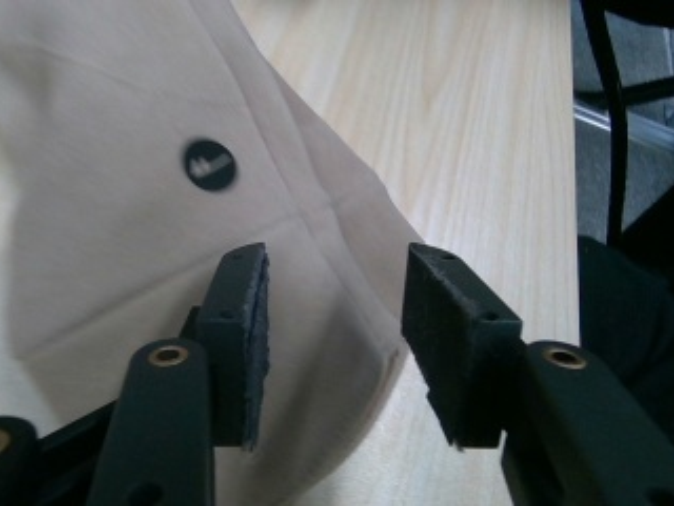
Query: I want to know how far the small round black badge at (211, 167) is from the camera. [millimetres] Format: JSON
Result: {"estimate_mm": 146}
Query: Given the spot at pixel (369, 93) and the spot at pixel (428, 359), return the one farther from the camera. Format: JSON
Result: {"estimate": "spot at pixel (369, 93)"}
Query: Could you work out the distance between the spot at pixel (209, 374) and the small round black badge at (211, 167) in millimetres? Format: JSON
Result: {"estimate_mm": 93}
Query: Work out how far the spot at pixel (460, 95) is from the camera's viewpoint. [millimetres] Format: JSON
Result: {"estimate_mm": 202}
